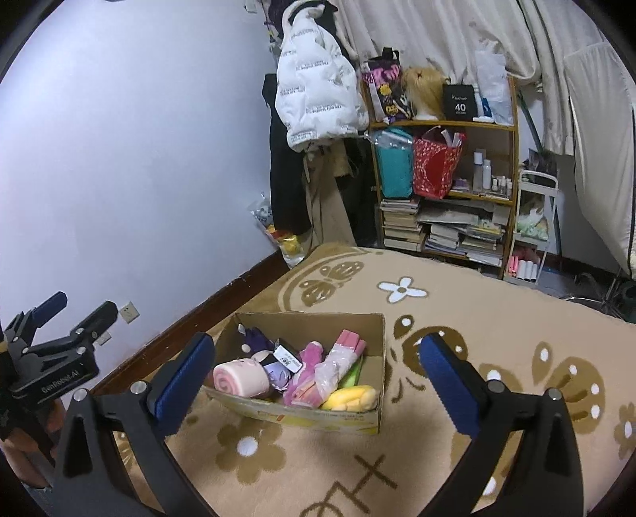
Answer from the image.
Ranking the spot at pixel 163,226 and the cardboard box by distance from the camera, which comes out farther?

Comparing how far the spot at pixel 163,226 and the cardboard box are from the camera, the farther is the spot at pixel 163,226.

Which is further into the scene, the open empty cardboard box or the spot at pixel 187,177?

I can't find the open empty cardboard box in this picture.

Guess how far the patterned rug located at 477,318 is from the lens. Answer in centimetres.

The distance between the lens and the patterned rug located at 477,318 is 39.6 cm.

